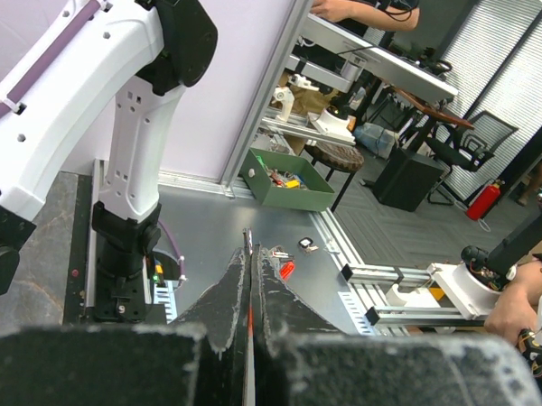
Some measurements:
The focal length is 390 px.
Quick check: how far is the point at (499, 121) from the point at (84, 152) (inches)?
around 159.8 inches
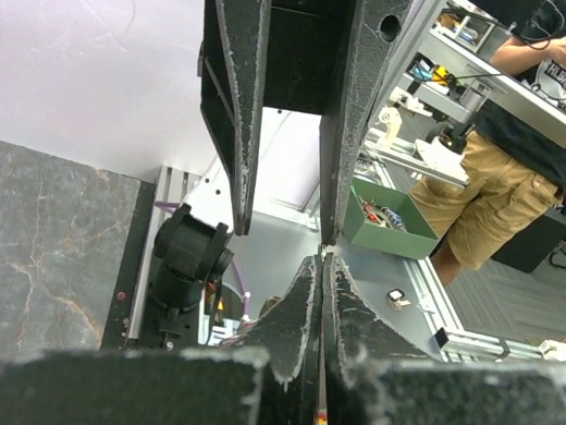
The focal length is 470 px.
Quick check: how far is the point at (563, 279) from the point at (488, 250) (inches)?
around 89.9 inches
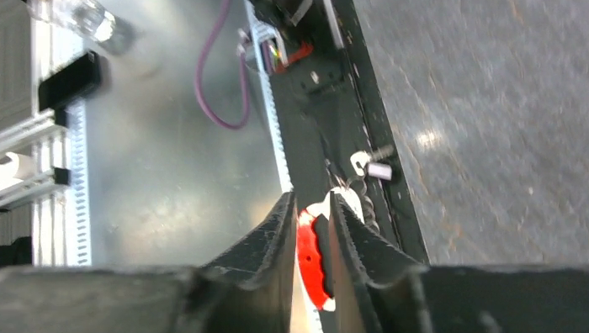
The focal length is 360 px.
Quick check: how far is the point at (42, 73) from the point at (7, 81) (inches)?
around 72.9 inches
